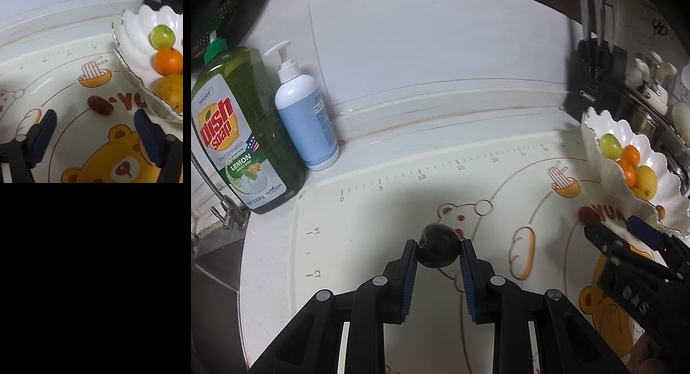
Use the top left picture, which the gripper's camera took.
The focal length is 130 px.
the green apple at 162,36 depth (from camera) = 0.20 meters
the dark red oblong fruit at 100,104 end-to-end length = 0.04 meters
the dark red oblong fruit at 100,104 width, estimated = 0.02 meters
